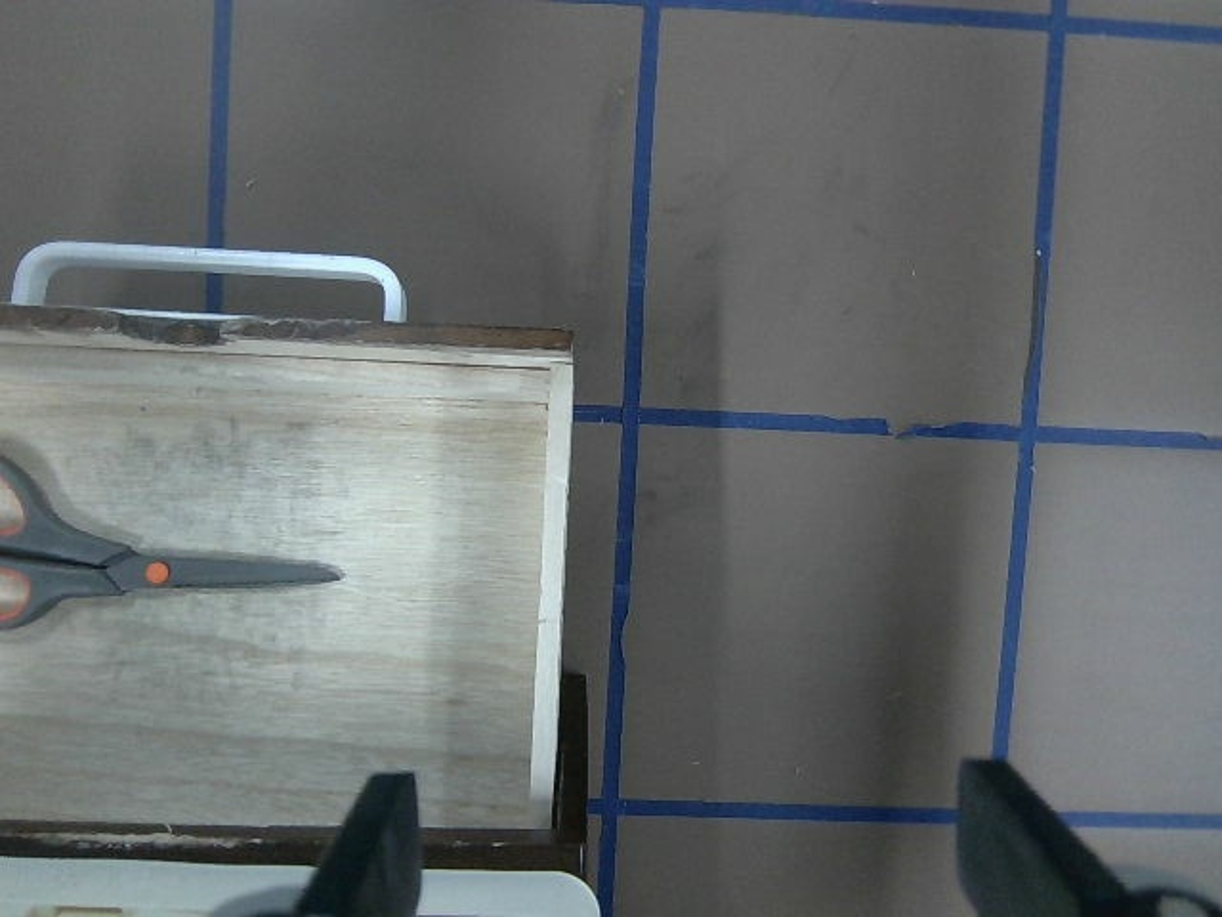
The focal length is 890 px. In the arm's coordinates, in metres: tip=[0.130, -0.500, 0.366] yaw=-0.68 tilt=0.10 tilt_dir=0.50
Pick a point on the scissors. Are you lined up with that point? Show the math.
Scissors: at (52, 562)
Going straight down, the gripper lands at: (619, 551)
Gap right in the picture ≈ -0.258 m
Gap up in the picture ≈ 0.015 m
Picture right, in the arm's axes = (cos(yaw), sin(yaw)) = (cos(-0.68), sin(-0.68)) = (0.778, -0.629)
Picture up, in the arm's axes = (-sin(yaw), cos(yaw)) = (0.629, 0.778)
Move = gap right × picture right + gap up × picture up = -0.258 × (0.778, -0.629) + 0.015 × (0.629, 0.778) = (-0.191, 0.174) m
Goal = tip + move = (0.130, -0.500) + (-0.191, 0.174) = (-0.061, -0.326) m
Distance to move = √((-0.191)² + 0.174²) = 0.258 m
Lined up (within 0.02 m)? 0.258 ≥ 0.02, so no
